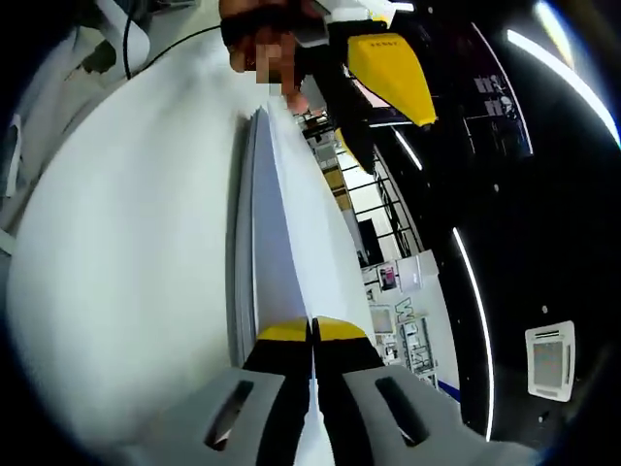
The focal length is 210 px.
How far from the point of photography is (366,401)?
0.042 m

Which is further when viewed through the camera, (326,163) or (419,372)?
(326,163)

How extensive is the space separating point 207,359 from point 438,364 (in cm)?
575.3

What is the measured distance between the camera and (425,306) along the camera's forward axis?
14.277 ft

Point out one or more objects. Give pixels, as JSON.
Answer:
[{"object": "white table", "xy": [116, 243]}]

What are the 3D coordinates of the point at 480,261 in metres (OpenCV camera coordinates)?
(2.939, 0.552, 2.618)

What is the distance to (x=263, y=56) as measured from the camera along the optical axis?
0.338 feet

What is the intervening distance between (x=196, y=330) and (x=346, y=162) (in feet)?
20.870

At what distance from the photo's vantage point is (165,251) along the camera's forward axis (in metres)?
0.070

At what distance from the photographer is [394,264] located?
2.946 m

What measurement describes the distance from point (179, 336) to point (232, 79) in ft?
0.810

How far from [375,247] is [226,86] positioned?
5.724 meters

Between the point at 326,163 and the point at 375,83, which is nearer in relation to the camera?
the point at 375,83

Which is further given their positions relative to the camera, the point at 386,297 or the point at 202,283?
the point at 386,297

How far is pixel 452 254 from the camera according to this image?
390.0 centimetres

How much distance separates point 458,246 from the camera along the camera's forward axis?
3098 millimetres

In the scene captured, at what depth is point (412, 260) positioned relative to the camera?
2.821 metres

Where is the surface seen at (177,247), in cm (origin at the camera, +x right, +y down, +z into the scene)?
(-6.0, 0.8, 7.7)
